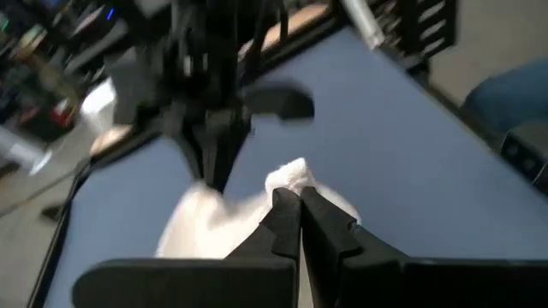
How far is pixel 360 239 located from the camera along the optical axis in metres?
0.066

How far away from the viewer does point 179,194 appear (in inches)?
19.76

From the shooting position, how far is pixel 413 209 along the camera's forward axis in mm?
304

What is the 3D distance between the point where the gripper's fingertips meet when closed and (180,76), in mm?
138

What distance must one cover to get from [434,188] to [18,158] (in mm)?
4422

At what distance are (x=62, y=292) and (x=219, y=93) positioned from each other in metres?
0.519

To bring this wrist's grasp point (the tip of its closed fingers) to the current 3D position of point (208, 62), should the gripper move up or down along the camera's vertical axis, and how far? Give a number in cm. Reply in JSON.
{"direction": "up", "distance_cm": 9.4}

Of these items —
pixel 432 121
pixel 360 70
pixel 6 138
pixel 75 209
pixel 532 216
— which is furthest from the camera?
pixel 6 138

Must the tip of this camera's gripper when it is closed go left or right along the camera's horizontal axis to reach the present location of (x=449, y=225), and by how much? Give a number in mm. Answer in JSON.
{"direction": "right", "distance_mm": 166}

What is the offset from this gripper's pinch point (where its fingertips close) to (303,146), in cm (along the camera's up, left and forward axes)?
(3.5, -3.2, 32.4)

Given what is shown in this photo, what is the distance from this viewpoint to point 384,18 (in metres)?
0.556

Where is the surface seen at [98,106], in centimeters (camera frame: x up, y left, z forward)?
(32.5, 114.7, 176.9)

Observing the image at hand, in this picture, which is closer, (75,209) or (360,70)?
(360,70)

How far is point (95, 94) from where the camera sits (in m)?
1.896

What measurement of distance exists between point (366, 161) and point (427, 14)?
417 millimetres

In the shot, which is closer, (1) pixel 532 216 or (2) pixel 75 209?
(1) pixel 532 216

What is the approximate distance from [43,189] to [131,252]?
10.625ft

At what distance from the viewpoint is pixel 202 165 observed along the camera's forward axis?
239 millimetres

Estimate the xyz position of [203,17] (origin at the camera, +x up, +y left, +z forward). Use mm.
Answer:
(103, 54, 203)

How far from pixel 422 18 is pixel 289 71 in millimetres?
301

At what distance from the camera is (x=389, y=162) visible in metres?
0.351

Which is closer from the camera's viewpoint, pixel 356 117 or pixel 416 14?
pixel 356 117

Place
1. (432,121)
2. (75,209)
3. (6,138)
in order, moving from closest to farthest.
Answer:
(432,121)
(75,209)
(6,138)

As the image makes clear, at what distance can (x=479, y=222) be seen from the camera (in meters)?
0.268

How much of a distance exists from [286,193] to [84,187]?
0.760m

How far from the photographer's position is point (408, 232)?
293 millimetres

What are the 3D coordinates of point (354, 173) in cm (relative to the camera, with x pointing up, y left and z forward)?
(-2.1, -10.2, 36.5)
